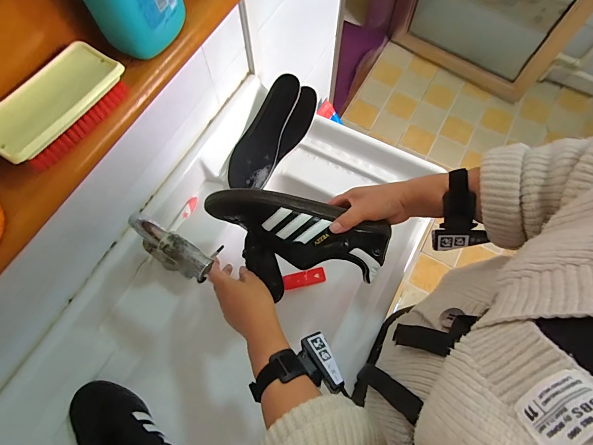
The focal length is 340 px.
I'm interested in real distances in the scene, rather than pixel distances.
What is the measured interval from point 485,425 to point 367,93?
5.974 ft

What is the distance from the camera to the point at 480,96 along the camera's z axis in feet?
6.026

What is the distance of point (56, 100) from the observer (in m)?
0.332

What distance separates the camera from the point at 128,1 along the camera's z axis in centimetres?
32.8

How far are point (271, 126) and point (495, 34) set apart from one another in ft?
4.918

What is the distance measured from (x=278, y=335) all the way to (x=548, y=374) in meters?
0.284

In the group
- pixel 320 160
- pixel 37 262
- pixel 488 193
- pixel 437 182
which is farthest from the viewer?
pixel 320 160

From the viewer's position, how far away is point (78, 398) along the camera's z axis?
0.532 metres

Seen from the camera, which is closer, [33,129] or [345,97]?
[33,129]

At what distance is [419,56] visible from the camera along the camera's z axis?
1.905 metres

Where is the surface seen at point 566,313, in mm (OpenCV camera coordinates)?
(178, 60, 220)

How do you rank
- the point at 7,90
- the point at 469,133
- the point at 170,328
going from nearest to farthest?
the point at 7,90
the point at 170,328
the point at 469,133

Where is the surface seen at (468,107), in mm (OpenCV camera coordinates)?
(953, -632, 1889)

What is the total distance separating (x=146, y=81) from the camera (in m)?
0.375

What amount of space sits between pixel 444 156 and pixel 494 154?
1341 millimetres

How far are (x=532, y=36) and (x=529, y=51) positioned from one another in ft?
0.240

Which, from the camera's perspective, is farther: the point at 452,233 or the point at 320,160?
the point at 320,160

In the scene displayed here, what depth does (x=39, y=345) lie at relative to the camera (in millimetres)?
522

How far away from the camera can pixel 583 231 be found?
25.8 cm

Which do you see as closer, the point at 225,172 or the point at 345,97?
the point at 225,172

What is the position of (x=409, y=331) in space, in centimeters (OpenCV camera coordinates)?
(13.4, 12.9, 39.3)

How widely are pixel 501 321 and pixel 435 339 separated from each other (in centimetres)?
11.3

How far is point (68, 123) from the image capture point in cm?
32.4
